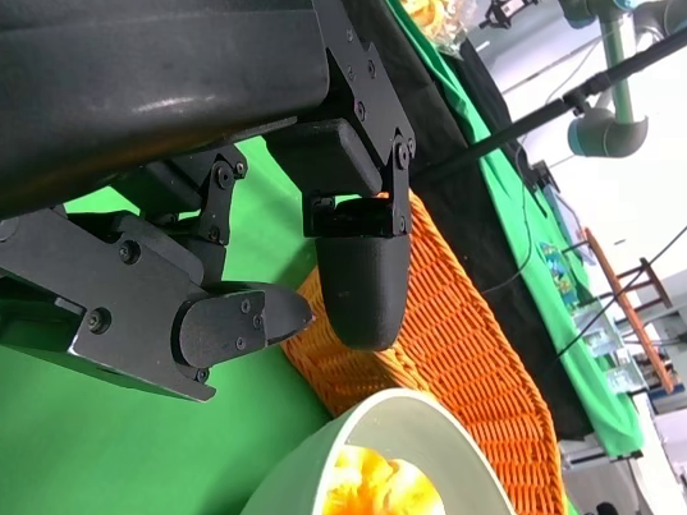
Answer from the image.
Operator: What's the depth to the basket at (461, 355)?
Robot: It's about 0.454 metres away.
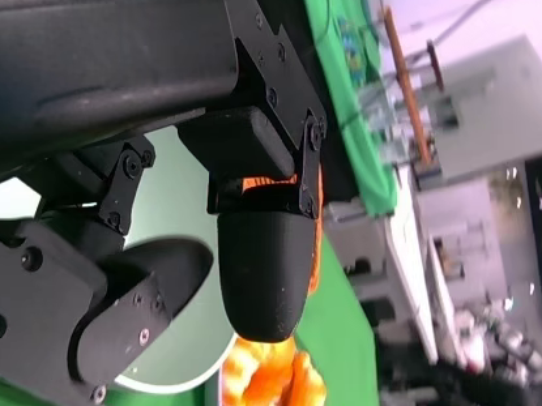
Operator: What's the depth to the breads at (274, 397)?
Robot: It's about 0.438 metres away.
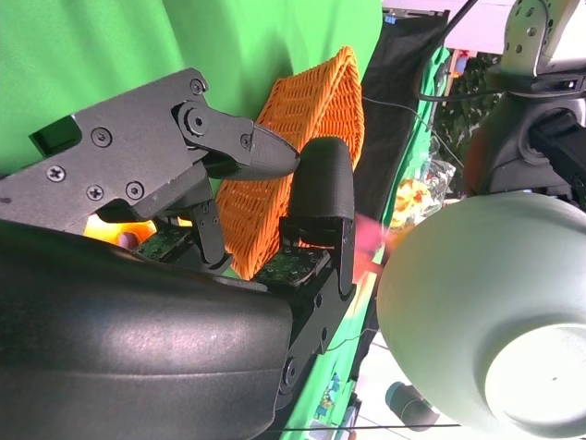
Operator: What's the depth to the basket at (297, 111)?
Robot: It's about 0.370 metres away.
